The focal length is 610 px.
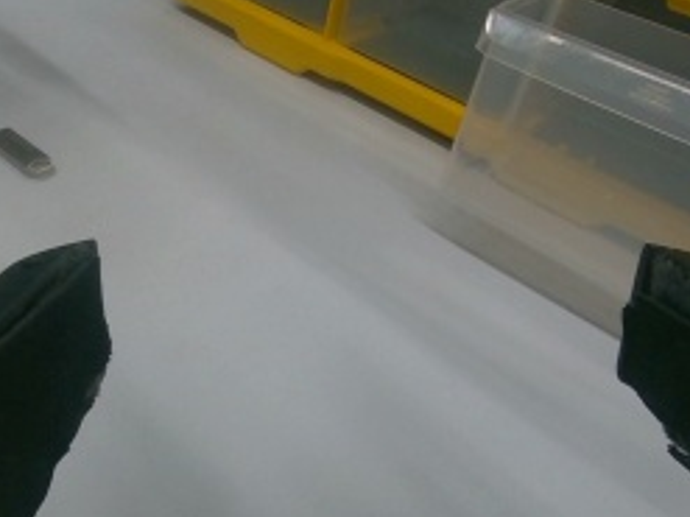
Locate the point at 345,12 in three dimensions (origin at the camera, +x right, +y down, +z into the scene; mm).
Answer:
(0, -143, 348)

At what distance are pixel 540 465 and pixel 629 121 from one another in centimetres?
11.4

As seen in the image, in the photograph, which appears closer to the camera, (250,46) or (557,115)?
(557,115)

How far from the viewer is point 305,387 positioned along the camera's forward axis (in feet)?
0.651

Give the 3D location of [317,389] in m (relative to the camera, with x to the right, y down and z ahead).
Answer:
(-0.009, 0.043, 0.199)

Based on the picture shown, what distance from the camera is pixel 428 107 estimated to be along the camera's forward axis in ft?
1.091

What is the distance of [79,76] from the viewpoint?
0.318 metres

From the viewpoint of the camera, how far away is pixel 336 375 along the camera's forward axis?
0.204 metres

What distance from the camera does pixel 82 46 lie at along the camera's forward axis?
0.347 m

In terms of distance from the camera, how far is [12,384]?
0.064 m

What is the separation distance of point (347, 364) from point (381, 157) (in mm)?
142

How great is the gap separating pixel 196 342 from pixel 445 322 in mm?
94

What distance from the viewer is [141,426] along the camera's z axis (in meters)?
0.174

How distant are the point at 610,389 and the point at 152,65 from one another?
0.287m

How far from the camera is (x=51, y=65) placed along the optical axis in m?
0.320

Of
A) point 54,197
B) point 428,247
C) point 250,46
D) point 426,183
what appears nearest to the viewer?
point 54,197

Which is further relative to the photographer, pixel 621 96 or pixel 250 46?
pixel 250 46

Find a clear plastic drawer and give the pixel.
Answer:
(657, 169)
